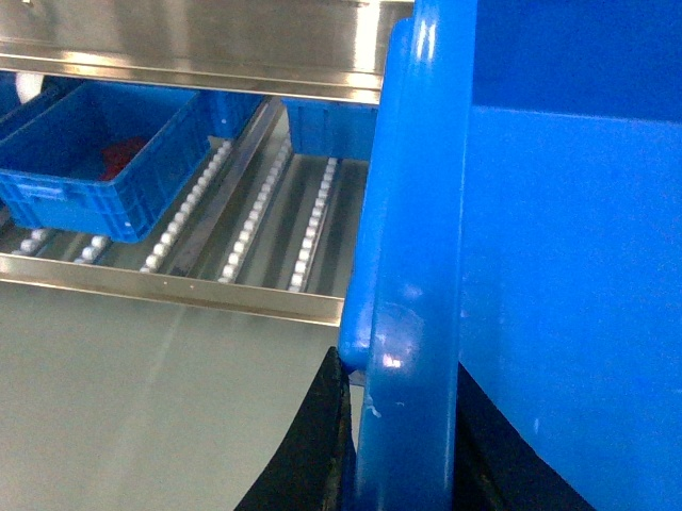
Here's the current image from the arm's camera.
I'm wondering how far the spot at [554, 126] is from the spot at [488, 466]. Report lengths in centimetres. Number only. 26.2
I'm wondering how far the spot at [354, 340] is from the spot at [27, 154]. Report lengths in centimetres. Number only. 122.5
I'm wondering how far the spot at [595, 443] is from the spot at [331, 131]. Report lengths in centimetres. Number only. 92.4
